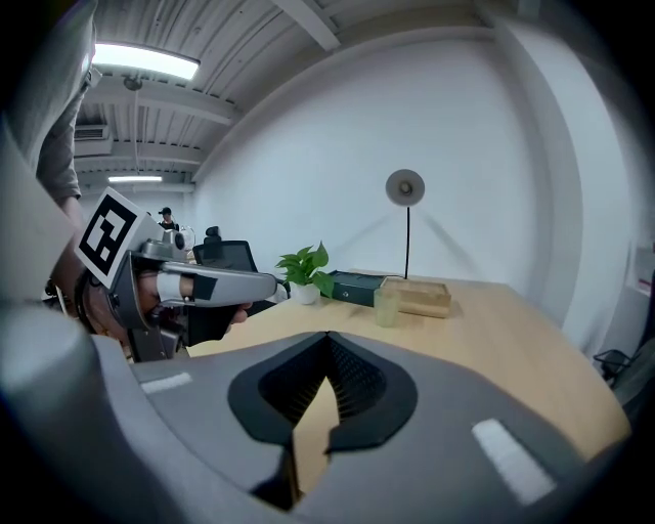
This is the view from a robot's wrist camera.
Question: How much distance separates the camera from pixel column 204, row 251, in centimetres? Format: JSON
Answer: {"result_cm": 92.8}

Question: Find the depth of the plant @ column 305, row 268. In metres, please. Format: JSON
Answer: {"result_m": 0.546}

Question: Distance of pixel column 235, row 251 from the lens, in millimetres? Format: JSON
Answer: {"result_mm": 1146}

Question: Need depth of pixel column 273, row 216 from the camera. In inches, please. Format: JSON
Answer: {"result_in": 56.8}

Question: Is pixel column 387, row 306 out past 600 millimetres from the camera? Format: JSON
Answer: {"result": false}

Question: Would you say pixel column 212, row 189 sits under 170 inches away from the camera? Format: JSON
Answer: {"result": true}

